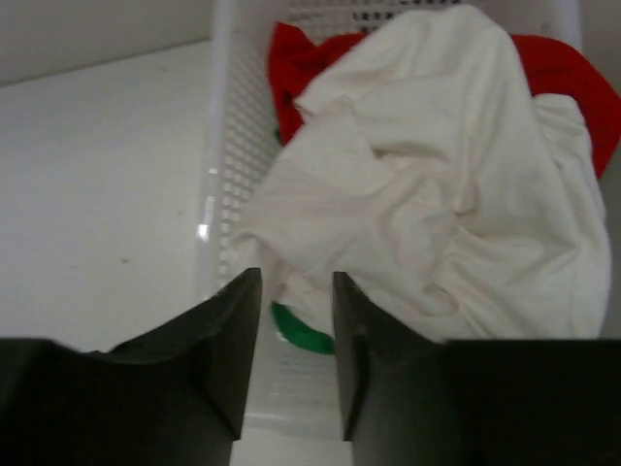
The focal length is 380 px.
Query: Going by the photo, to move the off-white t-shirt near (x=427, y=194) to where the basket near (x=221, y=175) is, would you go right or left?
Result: Left
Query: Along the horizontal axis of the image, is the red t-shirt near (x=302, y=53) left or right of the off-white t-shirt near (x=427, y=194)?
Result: Left
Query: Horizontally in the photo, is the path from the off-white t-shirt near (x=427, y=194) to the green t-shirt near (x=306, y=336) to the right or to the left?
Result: Left
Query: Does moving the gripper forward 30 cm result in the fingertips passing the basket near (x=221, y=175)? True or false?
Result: True
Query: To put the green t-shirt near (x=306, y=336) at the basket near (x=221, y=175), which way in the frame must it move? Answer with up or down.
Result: Up
